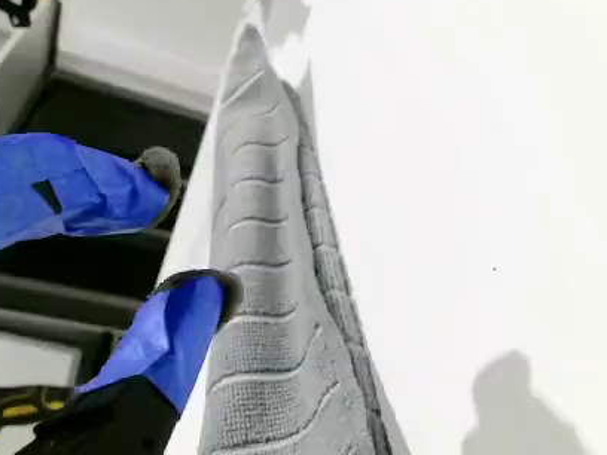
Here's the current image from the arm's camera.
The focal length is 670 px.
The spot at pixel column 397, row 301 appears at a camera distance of 21.5 cm.
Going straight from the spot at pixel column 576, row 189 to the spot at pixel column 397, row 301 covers 8.2 cm.
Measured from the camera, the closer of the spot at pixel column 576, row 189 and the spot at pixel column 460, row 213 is the spot at pixel column 576, row 189.
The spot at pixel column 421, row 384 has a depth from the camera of 18.8 cm.
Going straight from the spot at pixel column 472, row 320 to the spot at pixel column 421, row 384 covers 2.8 cm.
